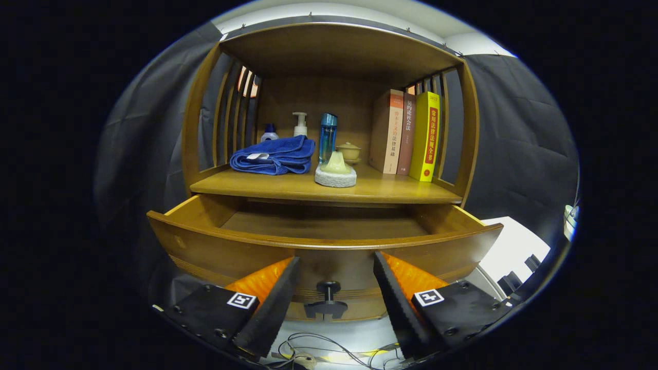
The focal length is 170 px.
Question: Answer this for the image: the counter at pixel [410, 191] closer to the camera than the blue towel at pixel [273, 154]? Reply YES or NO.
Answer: YES

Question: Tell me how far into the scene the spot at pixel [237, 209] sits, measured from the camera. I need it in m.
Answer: 0.423 m

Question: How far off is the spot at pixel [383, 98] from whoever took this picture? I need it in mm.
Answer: 432 mm

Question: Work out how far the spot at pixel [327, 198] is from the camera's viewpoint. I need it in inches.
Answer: 10.4 in

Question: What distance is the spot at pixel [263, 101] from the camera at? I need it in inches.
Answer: 19.9 in

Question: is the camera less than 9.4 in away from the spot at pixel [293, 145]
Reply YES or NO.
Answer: NO

